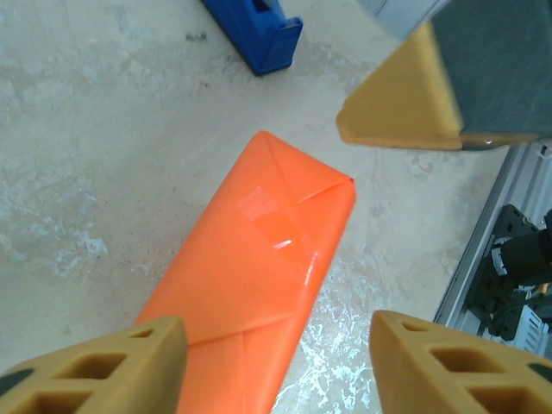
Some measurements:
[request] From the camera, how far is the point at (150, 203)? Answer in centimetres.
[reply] 31.3 centimetres
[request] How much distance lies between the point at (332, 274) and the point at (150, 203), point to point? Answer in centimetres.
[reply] 19.5 centimetres
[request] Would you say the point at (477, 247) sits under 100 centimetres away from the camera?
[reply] yes
